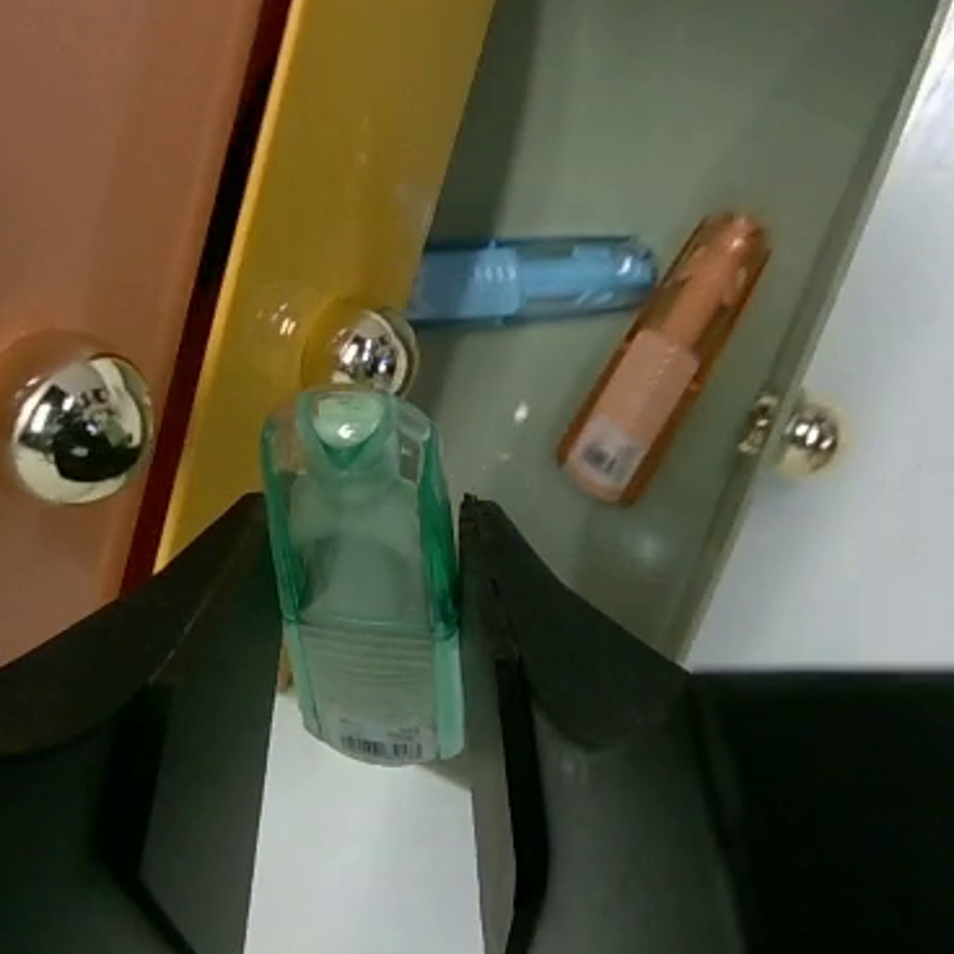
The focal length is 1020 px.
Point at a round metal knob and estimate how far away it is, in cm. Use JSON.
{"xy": [81, 423], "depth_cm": 12.7}
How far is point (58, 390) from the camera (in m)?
0.126
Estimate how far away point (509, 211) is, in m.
0.290
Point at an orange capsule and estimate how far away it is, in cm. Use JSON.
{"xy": [618, 436], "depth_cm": 28.0}
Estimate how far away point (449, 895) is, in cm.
37.6
